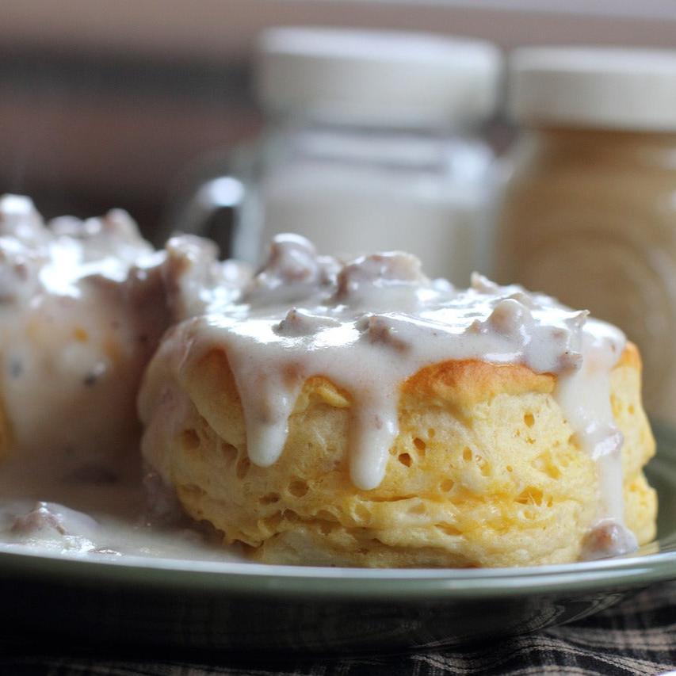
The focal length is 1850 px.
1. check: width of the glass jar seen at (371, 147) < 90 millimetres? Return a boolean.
True
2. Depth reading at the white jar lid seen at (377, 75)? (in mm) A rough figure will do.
397
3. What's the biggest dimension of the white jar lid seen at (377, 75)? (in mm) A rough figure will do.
52
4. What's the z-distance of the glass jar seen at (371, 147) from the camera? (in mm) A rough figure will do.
415
